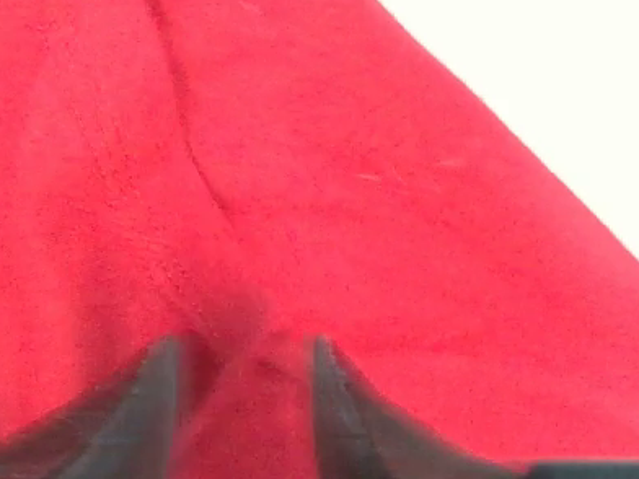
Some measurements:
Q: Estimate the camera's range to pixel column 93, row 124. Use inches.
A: 6.4 inches
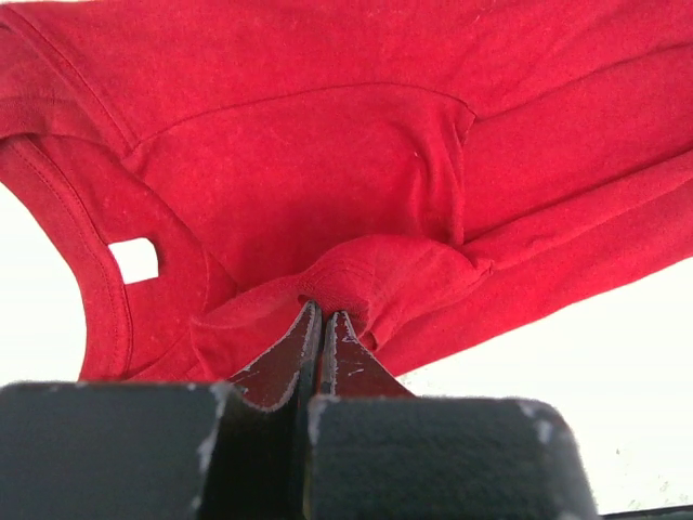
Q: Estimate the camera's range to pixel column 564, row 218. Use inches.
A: 13.1 inches
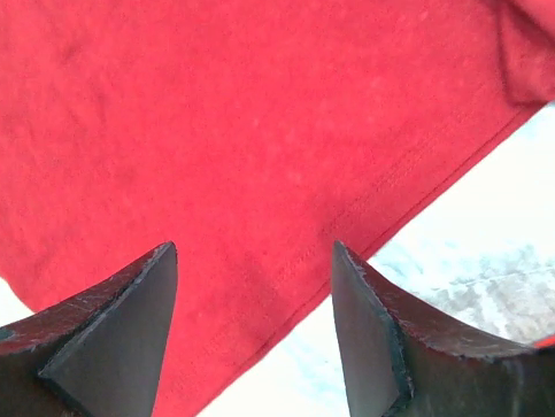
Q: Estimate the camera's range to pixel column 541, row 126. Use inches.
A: 9.3 inches
